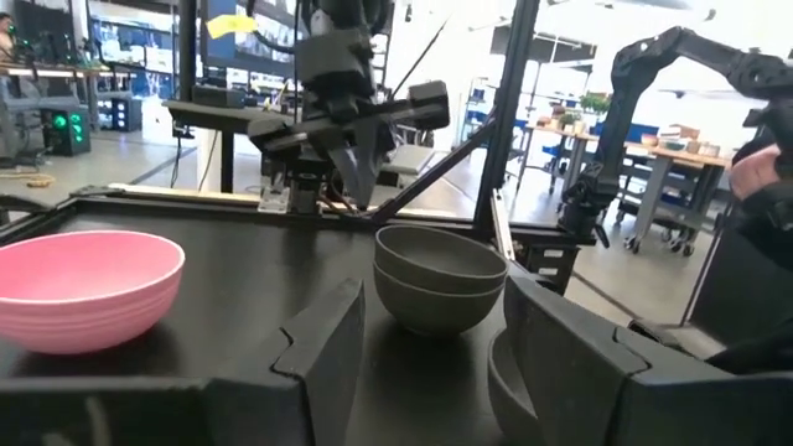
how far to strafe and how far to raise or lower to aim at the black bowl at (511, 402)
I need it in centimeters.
right by 6.2; down by 14.1
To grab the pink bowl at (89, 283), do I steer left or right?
left
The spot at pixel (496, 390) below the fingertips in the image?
yes
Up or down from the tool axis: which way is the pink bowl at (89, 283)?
down
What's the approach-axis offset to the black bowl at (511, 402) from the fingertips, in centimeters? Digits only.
11.1
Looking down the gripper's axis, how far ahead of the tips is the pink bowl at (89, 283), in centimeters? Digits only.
26.0
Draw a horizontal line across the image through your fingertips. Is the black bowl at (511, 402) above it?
no
